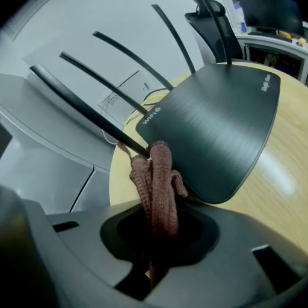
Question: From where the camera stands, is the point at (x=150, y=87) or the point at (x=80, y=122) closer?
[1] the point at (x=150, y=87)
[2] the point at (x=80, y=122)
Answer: 1

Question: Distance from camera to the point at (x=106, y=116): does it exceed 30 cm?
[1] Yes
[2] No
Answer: 1

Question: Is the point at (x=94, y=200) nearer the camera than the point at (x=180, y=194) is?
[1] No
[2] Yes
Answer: 1

